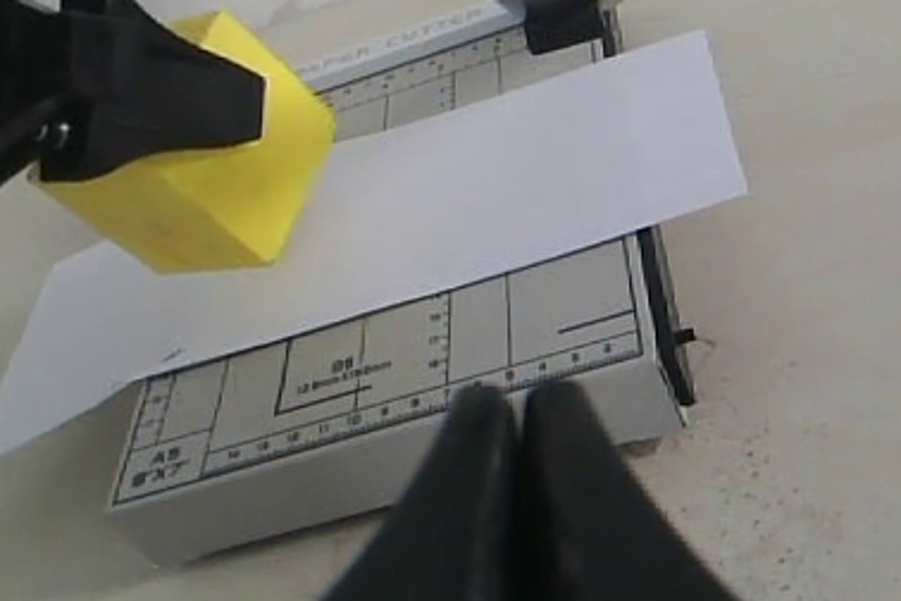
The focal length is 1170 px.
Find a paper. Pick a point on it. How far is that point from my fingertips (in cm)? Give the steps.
Where the fingertips would meet: at (517, 462), depth ≈ 12.0 cm
Paper: at (609, 149), depth ≈ 40.7 cm
Ahead = object depth - fingertip depth = 40.7 - 12.0 = 28.7 cm
Right of the fingertips ≈ 3.0 cm
Down from the fingertips ≈ -3.2 cm
Total distance = sqrt(ahead^2 + right^2 + down^2) = sqrt(28.7^2 + 3.0^2 + (-3.2)^2) = 29.0 cm
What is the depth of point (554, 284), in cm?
36.4
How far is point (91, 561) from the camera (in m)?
0.400
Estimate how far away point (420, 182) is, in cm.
43.3
